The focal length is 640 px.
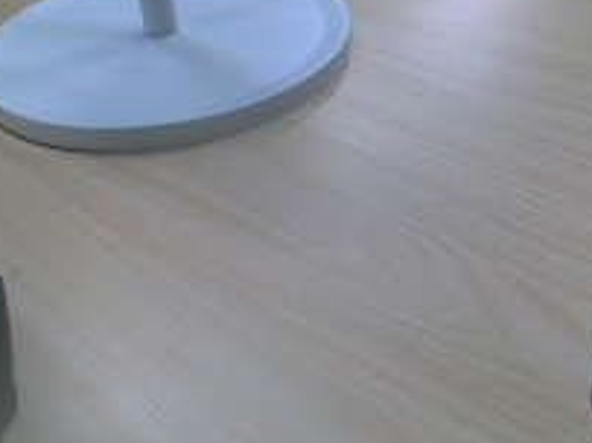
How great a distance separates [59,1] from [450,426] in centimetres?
35.5

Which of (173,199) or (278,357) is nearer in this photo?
(278,357)

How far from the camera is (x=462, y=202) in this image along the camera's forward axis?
0.247m

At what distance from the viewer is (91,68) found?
1.064ft

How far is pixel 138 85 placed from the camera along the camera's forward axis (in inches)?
12.06

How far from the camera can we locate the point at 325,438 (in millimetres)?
171

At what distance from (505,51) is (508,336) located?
0.193 m

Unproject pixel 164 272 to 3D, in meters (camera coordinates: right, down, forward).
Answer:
(-0.047, 0.018, 0.223)

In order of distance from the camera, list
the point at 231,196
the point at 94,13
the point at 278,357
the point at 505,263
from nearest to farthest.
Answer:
the point at 278,357
the point at 505,263
the point at 231,196
the point at 94,13

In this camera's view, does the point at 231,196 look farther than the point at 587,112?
No

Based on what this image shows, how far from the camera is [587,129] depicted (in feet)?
0.922

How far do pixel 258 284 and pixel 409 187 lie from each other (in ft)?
0.251

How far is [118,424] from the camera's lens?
0.577 ft

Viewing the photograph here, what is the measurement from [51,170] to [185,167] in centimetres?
6.0

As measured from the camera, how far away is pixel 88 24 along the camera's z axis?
0.368 meters

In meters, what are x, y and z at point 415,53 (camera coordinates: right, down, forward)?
(0.061, -0.087, 0.341)

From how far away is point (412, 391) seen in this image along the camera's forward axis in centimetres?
18.2

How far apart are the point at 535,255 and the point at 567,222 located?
23mm

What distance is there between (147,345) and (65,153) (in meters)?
0.126

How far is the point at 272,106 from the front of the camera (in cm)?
29.4

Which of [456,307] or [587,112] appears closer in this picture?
[456,307]

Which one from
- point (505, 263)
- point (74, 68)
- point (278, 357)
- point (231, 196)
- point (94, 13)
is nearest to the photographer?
point (278, 357)

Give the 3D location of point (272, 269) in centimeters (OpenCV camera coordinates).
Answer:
(-0.9, 1.7, 22.3)
